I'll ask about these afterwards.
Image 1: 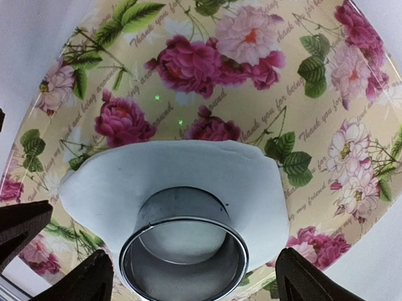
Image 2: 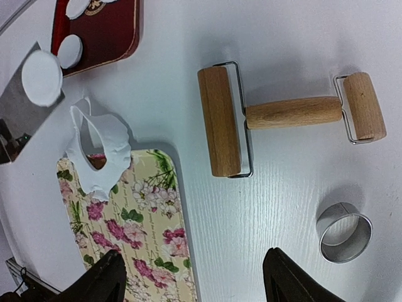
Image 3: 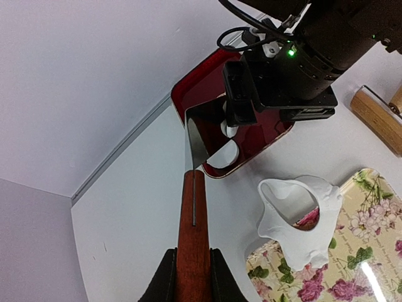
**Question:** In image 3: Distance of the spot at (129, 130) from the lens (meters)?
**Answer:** 0.543 m

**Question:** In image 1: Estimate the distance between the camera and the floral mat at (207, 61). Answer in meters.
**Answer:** 0.108 m

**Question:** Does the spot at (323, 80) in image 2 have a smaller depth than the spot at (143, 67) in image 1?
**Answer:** Nope

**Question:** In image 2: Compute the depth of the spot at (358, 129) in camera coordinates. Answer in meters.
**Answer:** 0.152 m

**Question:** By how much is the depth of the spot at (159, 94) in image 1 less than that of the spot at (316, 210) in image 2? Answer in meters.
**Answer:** 0.095 m

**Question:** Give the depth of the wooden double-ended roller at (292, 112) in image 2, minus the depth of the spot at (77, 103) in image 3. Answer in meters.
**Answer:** -0.245 m

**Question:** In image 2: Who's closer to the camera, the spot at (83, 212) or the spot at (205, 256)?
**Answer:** The spot at (205, 256)

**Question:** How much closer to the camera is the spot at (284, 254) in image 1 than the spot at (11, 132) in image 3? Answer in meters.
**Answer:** 0.290 m

